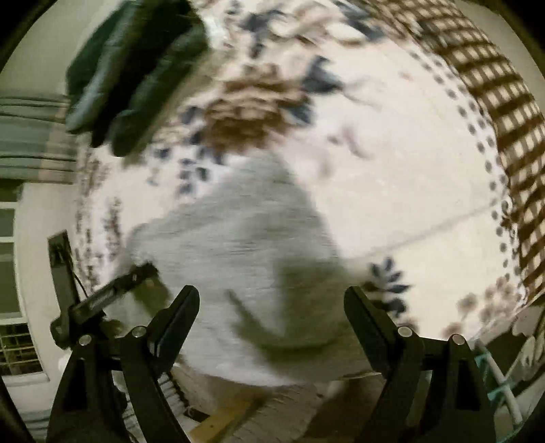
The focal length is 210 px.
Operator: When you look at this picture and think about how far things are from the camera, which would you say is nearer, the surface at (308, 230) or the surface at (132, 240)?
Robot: The surface at (308, 230)
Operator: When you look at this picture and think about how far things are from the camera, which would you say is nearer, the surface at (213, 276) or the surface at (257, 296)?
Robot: The surface at (257, 296)
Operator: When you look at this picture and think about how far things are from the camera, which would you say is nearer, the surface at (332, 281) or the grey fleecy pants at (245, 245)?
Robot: The surface at (332, 281)
